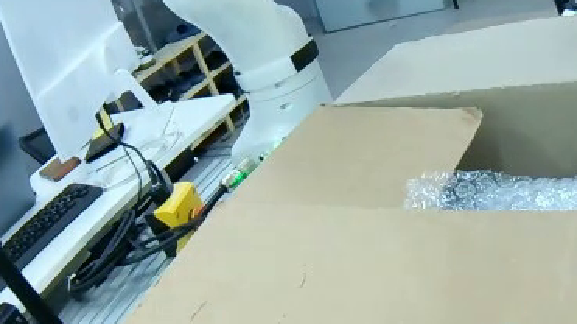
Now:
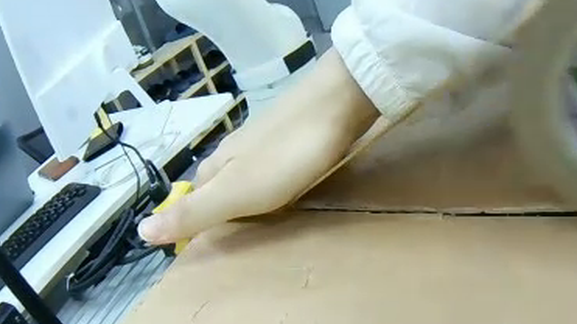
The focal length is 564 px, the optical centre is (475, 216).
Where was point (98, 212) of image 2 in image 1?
[100, 213]
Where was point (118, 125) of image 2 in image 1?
[120, 126]
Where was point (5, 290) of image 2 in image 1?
[6, 291]
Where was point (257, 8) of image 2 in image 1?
[262, 7]
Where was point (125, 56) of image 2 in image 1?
[126, 57]
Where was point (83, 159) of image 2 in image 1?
[84, 160]
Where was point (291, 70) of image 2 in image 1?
[298, 69]
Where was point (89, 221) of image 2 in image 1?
[91, 222]
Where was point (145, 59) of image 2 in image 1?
[147, 60]
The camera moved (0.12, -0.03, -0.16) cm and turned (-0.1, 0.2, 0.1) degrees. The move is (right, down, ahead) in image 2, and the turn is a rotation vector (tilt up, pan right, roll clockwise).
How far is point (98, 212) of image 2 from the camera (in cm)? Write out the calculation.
Same point in image 1: (100, 213)
Lens distortion: too large to triangulate
Depth ≈ 77.3 cm
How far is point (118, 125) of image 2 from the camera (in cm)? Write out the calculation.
Same point in image 1: (120, 126)
Lens distortion: too large to triangulate
Depth ≈ 103.2 cm
